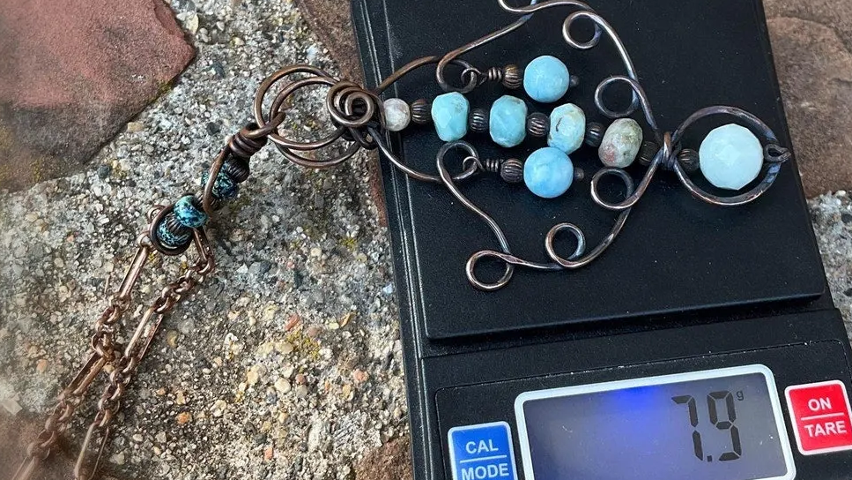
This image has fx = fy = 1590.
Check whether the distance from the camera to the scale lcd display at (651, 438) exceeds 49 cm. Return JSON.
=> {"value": false}
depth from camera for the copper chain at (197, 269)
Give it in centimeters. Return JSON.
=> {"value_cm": 29.2}
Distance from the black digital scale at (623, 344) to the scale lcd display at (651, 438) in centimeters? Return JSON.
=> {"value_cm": 1.6}
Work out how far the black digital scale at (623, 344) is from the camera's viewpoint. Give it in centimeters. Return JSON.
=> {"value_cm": 26.4}
